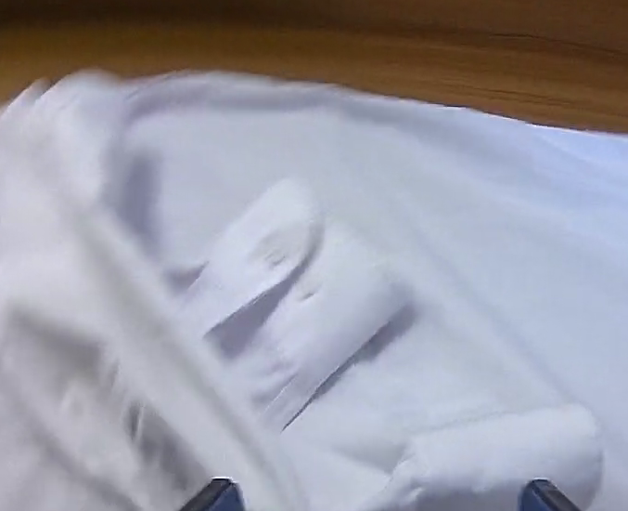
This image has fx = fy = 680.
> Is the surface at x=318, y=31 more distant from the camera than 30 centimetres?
yes
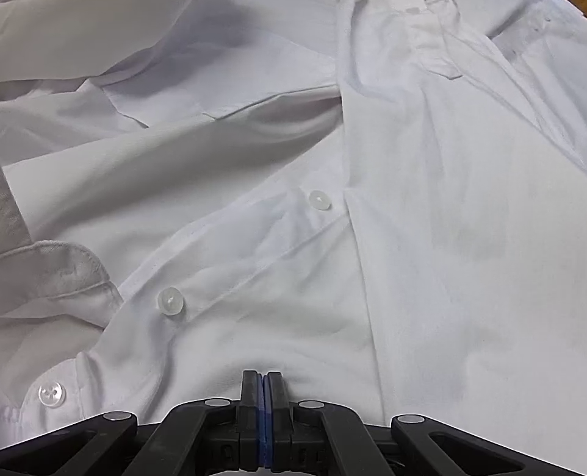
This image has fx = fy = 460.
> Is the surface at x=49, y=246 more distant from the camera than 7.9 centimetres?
yes
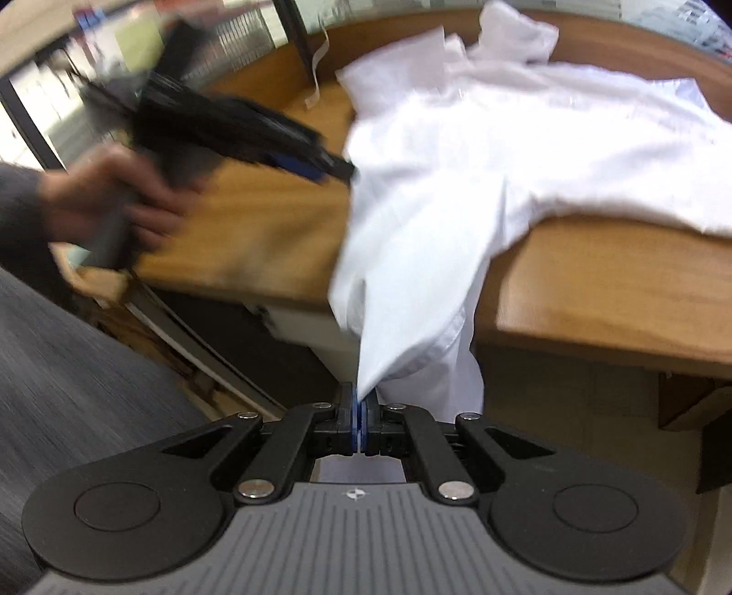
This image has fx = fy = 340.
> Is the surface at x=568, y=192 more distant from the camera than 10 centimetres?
yes
